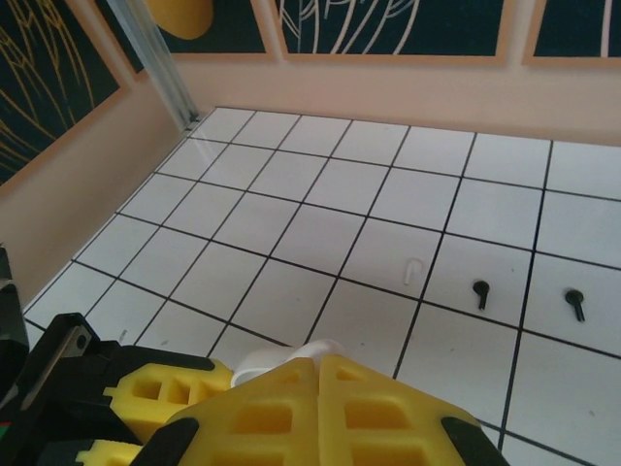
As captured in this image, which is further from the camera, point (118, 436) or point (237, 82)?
point (237, 82)

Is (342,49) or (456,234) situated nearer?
(456,234)

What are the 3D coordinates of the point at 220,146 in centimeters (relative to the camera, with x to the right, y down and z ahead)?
(-16.1, -16.4, 69.0)

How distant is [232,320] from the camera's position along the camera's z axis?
1.494ft

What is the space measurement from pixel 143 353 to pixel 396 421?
4.61 inches

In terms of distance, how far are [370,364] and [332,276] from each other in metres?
0.12

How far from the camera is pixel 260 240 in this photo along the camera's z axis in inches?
20.74

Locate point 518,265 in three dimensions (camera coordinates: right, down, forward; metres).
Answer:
(0.230, 0.031, 0.421)

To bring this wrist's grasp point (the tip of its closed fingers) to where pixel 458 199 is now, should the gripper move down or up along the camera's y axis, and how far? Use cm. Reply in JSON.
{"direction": "up", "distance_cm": 8.3}

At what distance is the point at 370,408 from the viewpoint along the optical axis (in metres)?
0.07

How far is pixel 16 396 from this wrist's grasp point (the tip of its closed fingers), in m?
0.12

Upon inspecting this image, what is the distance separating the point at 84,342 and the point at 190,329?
0.30m

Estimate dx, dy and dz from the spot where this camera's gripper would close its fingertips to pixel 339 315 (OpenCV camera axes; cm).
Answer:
(3.0, 5.3, 33.7)

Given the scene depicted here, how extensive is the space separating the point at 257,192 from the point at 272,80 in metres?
0.22

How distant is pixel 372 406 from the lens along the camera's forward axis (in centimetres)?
7.0

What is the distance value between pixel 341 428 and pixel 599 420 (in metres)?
0.37

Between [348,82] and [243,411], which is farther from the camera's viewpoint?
[348,82]

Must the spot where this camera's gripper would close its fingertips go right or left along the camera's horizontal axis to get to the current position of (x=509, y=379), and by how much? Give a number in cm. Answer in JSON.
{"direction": "right", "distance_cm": 18.3}

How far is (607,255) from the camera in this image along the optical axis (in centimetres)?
40.6

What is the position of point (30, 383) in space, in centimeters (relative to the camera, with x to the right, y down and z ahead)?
(-10.3, 5.4, 14.0)

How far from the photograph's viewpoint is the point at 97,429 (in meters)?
0.14

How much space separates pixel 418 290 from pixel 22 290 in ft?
1.87

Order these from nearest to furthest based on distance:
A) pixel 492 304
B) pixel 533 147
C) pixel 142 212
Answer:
1. pixel 492 304
2. pixel 533 147
3. pixel 142 212

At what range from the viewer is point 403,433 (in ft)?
0.19

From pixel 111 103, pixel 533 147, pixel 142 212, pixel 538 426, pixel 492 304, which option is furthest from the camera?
pixel 111 103

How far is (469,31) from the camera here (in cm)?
47.9

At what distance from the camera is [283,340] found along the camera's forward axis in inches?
16.73
